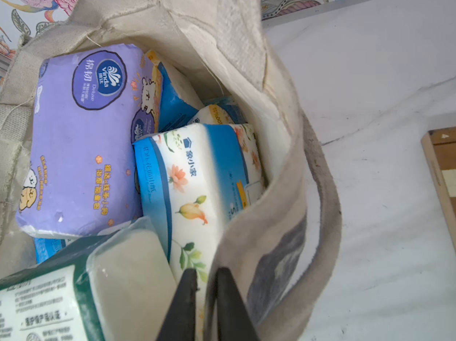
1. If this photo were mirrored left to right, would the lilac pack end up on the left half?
no
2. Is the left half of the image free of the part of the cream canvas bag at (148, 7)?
no
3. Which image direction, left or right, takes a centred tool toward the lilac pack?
left
